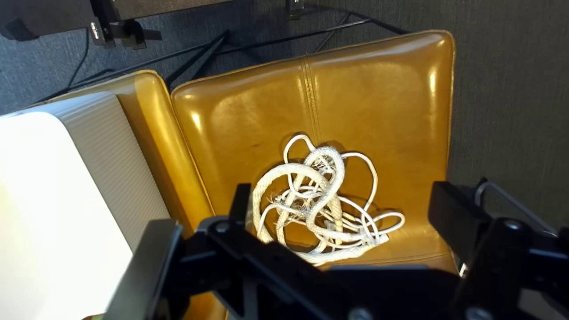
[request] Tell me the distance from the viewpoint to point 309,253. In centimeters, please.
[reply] Approximately 64.8 cm.
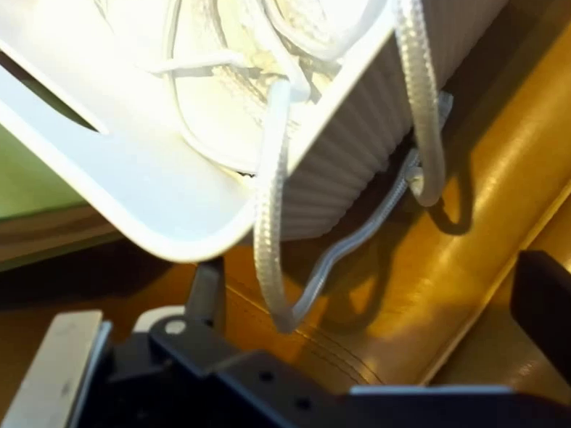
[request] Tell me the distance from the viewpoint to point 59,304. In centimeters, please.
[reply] Approximately 22.9 cm.
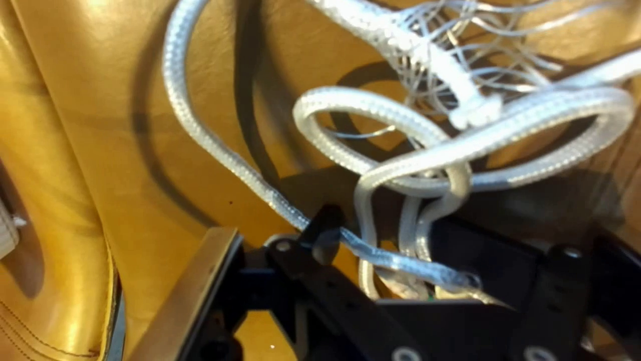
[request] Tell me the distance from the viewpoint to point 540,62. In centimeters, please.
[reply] Approximately 10.4 cm.
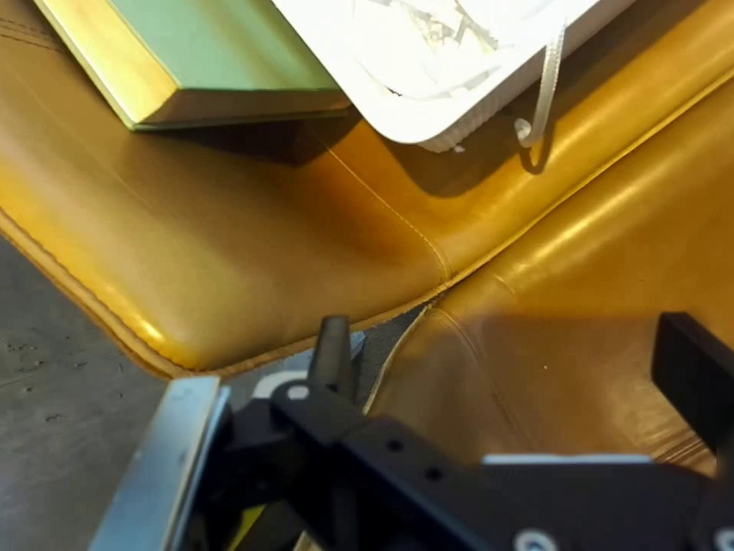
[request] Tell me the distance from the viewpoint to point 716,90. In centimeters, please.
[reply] Approximately 38.8 cm.
